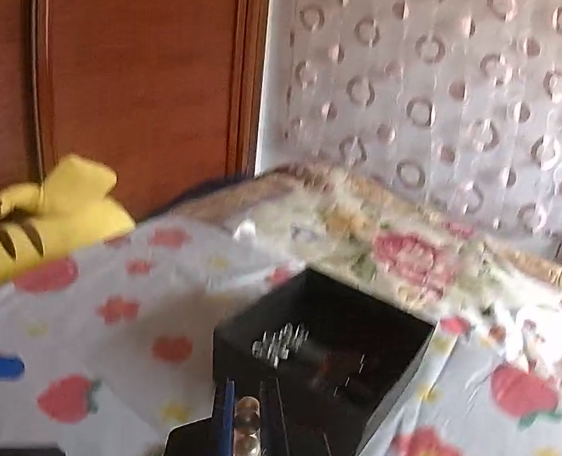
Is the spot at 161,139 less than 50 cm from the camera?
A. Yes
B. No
B
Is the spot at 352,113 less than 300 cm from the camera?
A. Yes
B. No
A
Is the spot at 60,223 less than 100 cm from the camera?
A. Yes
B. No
A
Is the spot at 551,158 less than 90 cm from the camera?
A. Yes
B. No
B
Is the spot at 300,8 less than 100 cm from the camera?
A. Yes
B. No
B
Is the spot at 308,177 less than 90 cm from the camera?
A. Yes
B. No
B
